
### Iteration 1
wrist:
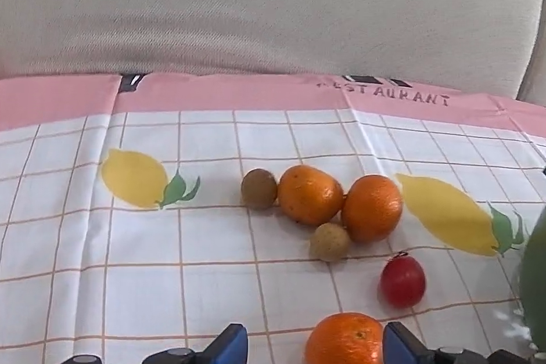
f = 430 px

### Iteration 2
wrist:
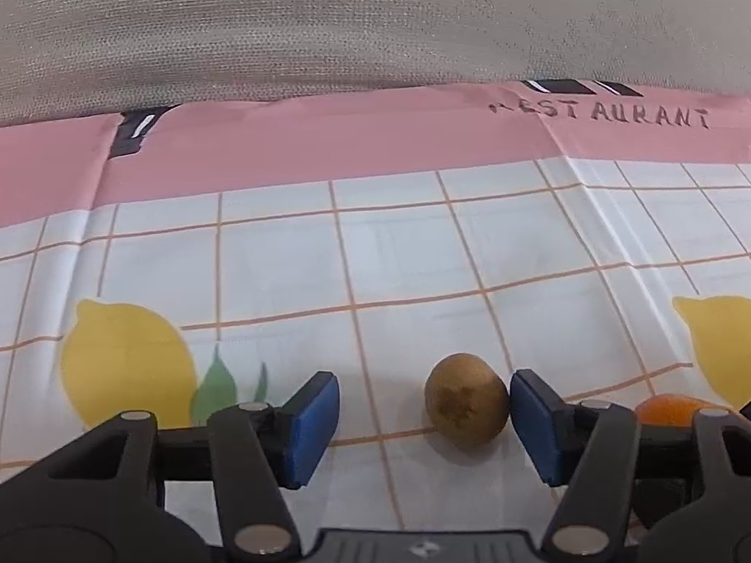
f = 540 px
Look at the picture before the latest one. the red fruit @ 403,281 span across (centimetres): 3
